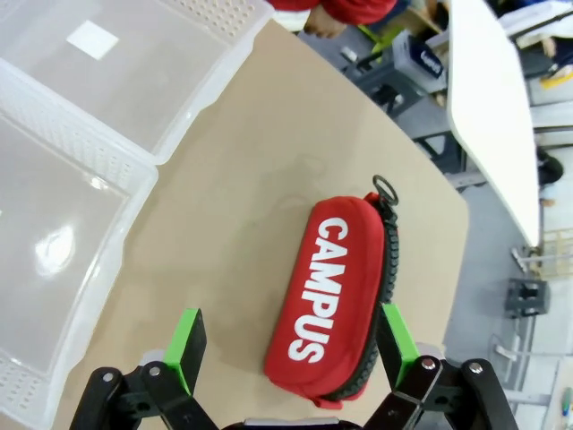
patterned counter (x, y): Not visible
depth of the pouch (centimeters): 30
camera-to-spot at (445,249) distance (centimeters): 50
